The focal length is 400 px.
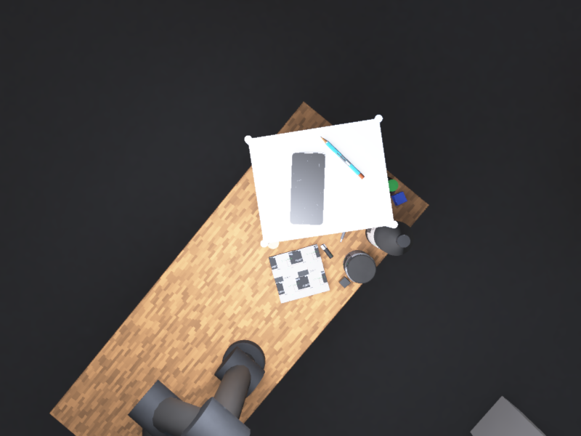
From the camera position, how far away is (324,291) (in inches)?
48.83

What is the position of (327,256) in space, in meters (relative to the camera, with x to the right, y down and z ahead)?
(0.115, 0.122, 1.257)

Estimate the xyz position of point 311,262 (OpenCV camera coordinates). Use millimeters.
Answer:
(66, 138, 1239)

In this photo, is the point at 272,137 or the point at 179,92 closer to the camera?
the point at 272,137

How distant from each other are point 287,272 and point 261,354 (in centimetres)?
26.6

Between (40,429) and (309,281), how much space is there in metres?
2.00

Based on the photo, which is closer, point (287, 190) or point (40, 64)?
point (287, 190)

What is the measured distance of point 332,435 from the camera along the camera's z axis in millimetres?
2156

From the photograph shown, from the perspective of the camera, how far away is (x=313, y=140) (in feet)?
2.74

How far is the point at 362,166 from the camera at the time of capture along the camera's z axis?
32.76 inches

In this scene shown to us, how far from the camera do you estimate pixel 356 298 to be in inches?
83.78

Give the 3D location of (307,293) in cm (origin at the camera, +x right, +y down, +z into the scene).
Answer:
(5.3, 23.3, 124.3)

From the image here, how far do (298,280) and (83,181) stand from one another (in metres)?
1.52

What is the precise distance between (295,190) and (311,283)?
1.606ft

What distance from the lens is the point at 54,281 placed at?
2.19 meters

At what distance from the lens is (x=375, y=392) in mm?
2139

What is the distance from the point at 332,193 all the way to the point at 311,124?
18.72 inches

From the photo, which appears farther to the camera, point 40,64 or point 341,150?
point 40,64

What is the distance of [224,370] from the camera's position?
1133mm

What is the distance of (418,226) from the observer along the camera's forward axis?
2104mm

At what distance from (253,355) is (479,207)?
1469 mm
